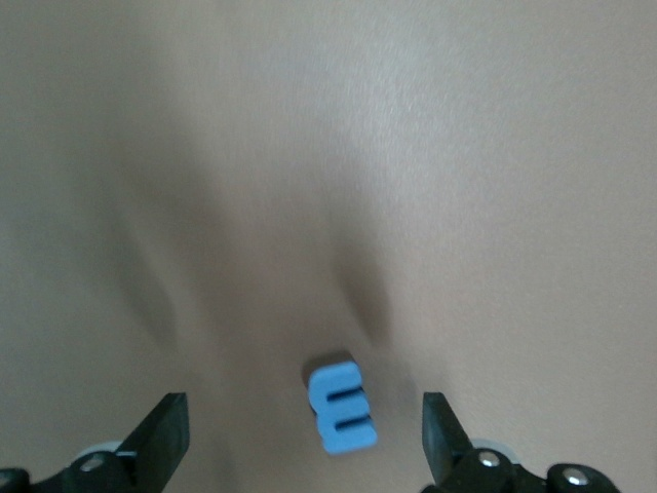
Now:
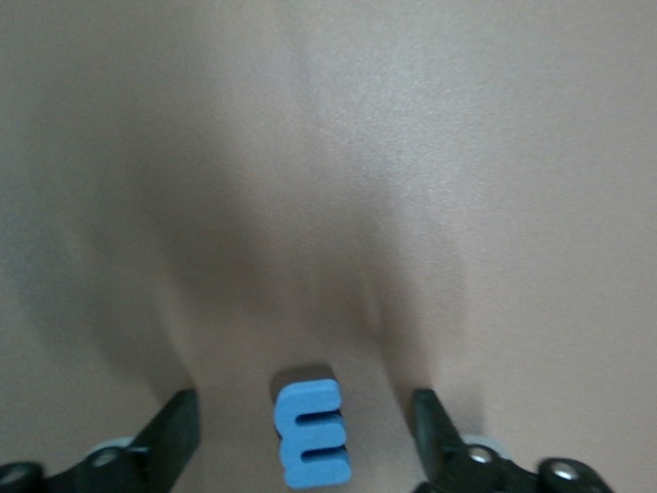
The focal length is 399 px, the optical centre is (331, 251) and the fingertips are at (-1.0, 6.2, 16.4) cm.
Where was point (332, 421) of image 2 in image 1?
[357, 396]
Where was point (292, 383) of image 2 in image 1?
[319, 369]
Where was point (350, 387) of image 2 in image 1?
[368, 367]
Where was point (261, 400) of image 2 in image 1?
[296, 385]
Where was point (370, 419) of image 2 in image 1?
[387, 391]
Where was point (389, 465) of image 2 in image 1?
[408, 427]
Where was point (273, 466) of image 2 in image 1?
[312, 437]
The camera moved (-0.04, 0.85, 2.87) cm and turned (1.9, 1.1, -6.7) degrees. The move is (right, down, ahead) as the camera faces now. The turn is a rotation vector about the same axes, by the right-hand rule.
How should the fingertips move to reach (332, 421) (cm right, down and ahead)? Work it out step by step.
Match in image 1: (357, 396)
Lens distortion: small
With the camera's turn undone = (357, 396) rotated by (-1.9, -1.1, 6.7) degrees = (332, 413)
Parallax in y = 413 - 421 = -8 px, too small to triangulate
Estimated depth: about 14.1 cm
Right of the camera = (x - centre x) * depth / focal length = (332 - 331) * 14.1 / 399 = 0.0 cm
Down from the camera = (y - centre y) * depth / focal length = (421 - 251) * 14.1 / 399 = 6.0 cm
Offset = (right, down, depth) - fingertips = (0.0, 6.0, 14.1) - (-1.0, 6.2, 16.4) = (1.0, -0.2, -2.3) cm
Between the fingers? yes
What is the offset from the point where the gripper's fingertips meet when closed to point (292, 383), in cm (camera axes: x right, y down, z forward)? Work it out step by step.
Match in image 1: (319, 369)
Lens distortion: small
With the camera's turn undone = (319, 369) rotated by (-1.9, -1.1, 6.7) degrees = (297, 381)
Parallax in x = 297 - 292 = 5 px, too small to triangulate
Estimated depth: about 14.5 cm
Right of the camera = (x - centre x) * depth / focal length = (292 - 331) * 14.5 / 399 = -1.4 cm
Down from the camera = (y - centre y) * depth / focal length = (383 - 251) * 14.5 / 399 = 4.8 cm
Offset = (right, down, depth) - fingertips = (-1.4, 4.8, 14.5) - (-1.0, 6.2, 16.4) = (-0.4, -1.4, -1.9) cm
Between the fingers? maybe
